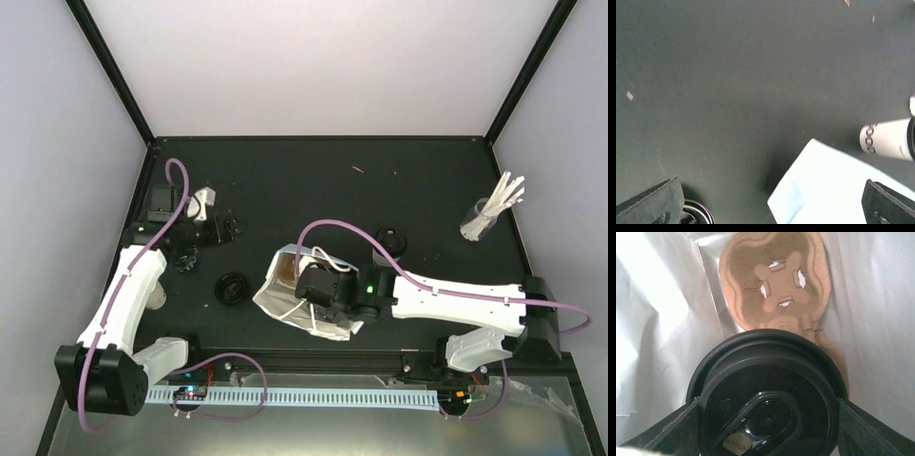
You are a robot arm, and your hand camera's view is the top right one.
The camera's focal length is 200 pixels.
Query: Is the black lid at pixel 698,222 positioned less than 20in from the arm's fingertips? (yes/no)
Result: Yes.
